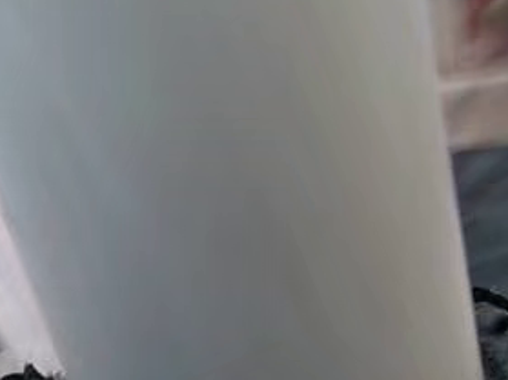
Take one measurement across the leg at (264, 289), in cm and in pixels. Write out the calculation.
Actual size ≈ 3.6 cm
Endpoints: (47, 323), (465, 259)
Size in pixels = √((465 − 47)² + (323 − 259)²) = 423 px
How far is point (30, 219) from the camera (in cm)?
6.2
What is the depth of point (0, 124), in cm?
5.9
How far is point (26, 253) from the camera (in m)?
0.065
